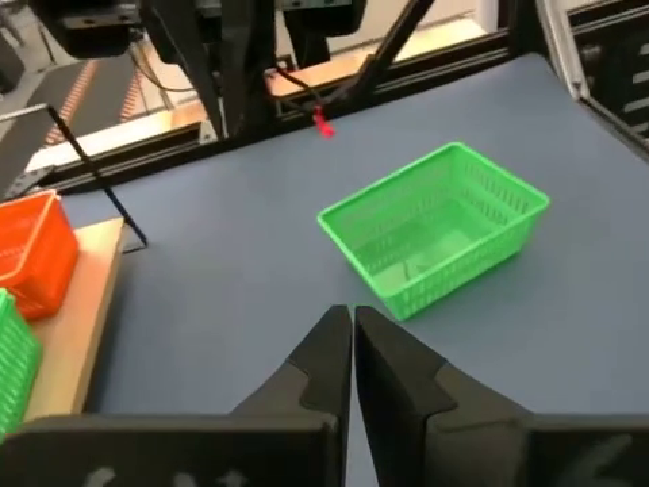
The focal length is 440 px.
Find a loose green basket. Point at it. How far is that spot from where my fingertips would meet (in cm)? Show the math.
Where the fingertips would meet: at (352, 324), depth ≈ 11.0 cm
Loose green basket: at (433, 229), depth ≈ 41.0 cm
Forward = object depth − fingertip depth = 41.0 − 11.0 = 30.0 cm
Right of the fingertips ≈ 10.3 cm
Down from the fingertips ≈ -3.6 cm
Distance = √(forward² + right² + down²) = √(30.0² + 10.3² + (-3.6)²) = 31.9 cm
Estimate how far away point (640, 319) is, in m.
0.308
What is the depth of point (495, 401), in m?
0.061
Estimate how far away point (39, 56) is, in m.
3.651
